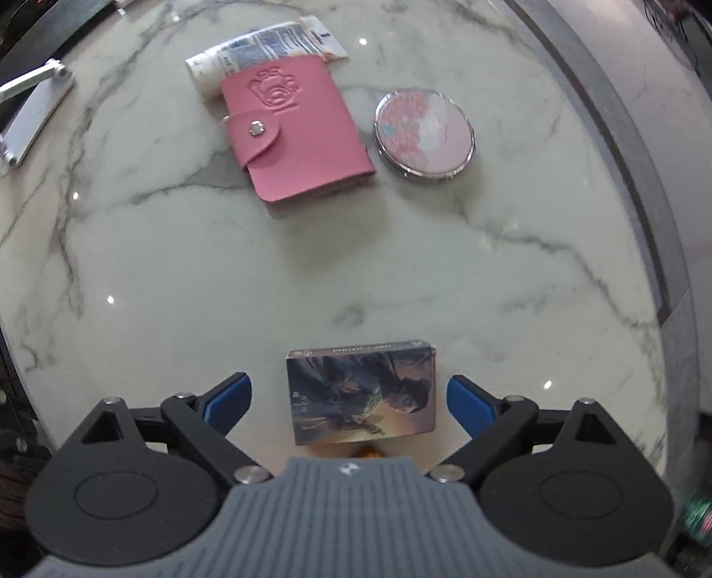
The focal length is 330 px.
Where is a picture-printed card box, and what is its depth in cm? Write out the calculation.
Position in the image: (362, 394)
Opposite edges: (290, 400), (436, 387)
Apparent size = √((436 - 290)² + (400 - 387)²) = 147 px
Real size ≈ 7.6 cm
Depth = focal length · real size / apparent size = 330 · 7.6 / 147 = 17.1 cm
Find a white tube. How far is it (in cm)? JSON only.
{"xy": [263, 51], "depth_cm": 18.1}
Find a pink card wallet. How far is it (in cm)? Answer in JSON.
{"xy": [294, 134], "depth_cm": 17.2}
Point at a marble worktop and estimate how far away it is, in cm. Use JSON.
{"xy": [401, 276], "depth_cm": 20.1}
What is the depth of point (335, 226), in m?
0.194
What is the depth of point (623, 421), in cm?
24.2
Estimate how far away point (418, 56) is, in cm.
20.3
